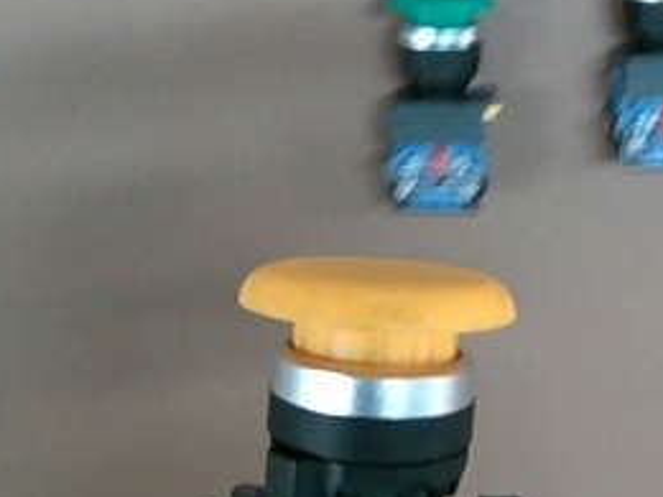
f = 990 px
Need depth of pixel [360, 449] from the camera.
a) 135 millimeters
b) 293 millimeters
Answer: a
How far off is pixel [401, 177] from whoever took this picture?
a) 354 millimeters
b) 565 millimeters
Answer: a
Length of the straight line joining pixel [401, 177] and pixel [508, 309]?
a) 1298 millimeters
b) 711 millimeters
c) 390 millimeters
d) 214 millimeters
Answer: d
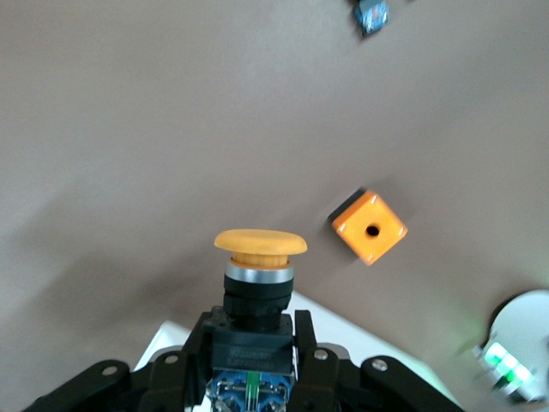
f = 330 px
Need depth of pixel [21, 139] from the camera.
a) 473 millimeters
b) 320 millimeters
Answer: a
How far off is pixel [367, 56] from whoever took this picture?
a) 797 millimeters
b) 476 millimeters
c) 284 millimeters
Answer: b
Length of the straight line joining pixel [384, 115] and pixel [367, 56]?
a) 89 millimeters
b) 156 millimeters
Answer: a
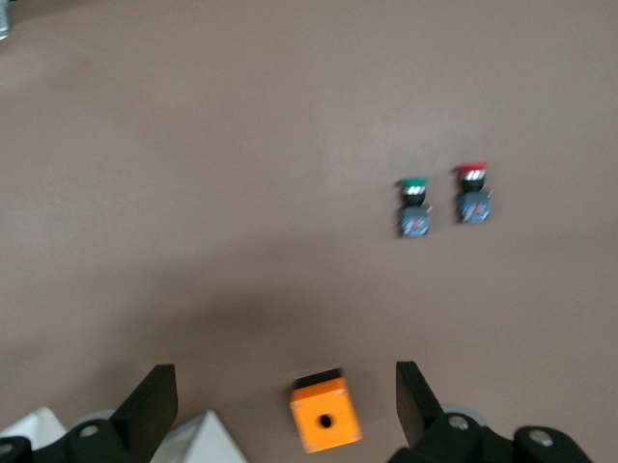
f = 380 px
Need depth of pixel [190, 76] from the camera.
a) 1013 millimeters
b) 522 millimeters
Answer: b
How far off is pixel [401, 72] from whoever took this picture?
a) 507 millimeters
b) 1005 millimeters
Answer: a
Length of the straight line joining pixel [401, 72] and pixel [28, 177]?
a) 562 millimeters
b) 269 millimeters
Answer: a
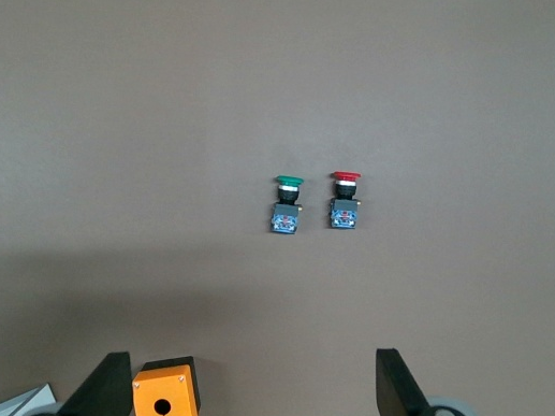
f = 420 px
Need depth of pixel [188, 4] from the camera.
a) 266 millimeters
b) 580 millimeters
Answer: b
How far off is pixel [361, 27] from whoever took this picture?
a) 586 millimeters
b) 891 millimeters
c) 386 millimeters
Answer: a
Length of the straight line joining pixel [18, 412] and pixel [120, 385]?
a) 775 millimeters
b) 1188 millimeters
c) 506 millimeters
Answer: c
